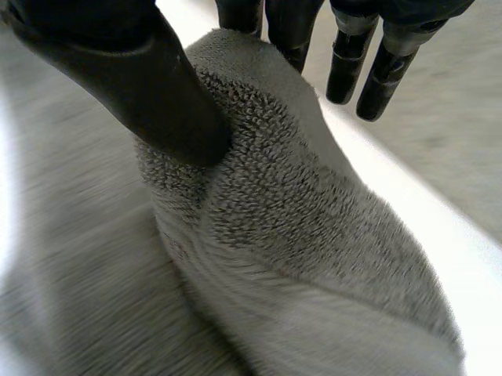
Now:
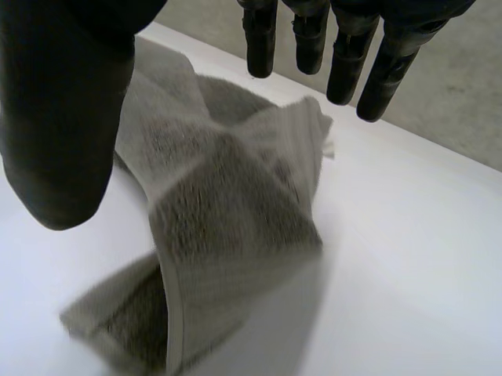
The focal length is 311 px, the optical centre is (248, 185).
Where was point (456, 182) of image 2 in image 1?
out of view
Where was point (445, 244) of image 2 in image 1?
out of view
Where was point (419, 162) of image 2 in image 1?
[488, 281]
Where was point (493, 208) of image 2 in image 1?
out of view
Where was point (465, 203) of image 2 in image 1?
out of view
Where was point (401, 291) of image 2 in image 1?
out of view
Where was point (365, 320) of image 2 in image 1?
out of view
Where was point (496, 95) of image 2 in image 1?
out of view
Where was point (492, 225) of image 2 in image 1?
out of view
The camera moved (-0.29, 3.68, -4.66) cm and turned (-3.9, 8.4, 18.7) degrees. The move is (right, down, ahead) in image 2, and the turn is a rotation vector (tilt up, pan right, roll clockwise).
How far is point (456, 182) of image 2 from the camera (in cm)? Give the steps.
Match in image 1: out of view, so can't triangulate
Depth ≈ 45.8 cm
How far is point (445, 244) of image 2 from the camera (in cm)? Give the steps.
Match in image 1: out of view, so can't triangulate
Depth ≈ 29.3 cm
